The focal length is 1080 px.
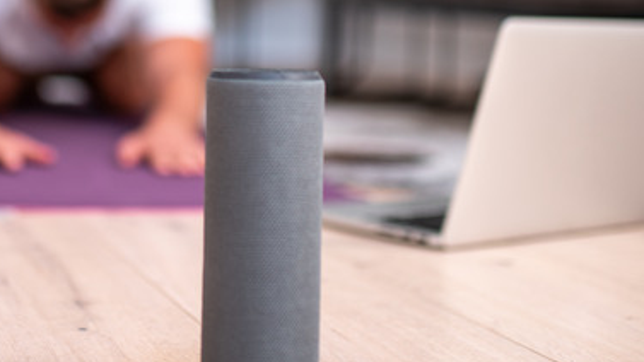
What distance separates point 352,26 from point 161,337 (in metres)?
3.91

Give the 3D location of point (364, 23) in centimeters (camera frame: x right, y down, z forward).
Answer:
(18, -68, 467)

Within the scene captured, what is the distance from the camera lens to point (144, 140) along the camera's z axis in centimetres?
166

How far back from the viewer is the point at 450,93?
140 inches

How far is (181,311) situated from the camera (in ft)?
2.84

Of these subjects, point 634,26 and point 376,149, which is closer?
point 634,26

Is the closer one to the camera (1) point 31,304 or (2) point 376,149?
(1) point 31,304

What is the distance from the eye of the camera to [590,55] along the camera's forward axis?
1171mm

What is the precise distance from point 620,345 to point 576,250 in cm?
37

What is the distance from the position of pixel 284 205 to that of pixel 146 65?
147 cm

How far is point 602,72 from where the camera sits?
1200 mm

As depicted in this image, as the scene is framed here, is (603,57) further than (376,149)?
No

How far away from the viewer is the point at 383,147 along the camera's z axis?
204 centimetres

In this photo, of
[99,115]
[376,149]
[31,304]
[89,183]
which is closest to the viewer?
[31,304]

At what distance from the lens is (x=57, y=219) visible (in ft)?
4.07

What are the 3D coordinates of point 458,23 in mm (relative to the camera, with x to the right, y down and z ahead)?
(513, -597, 4111)

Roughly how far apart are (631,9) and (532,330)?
1.10m

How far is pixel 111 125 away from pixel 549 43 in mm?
1256

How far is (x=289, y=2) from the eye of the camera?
5166 millimetres

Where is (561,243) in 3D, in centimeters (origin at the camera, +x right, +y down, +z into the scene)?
(26, 7, 123)

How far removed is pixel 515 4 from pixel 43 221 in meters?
1.24

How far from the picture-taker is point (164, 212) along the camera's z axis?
1.32 meters

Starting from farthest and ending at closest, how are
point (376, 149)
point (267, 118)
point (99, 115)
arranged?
point (99, 115) → point (376, 149) → point (267, 118)
